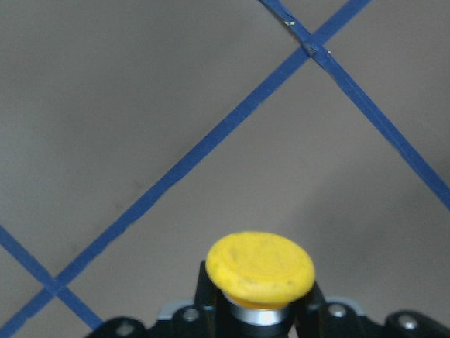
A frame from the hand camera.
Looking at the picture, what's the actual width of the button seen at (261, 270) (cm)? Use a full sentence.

A grasp on the button seen at (261, 270) requires a jaw opening of about 3.8 cm.

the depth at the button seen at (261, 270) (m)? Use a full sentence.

Along the camera's viewing axis, the button seen at (261, 270) is 0.120 m out.

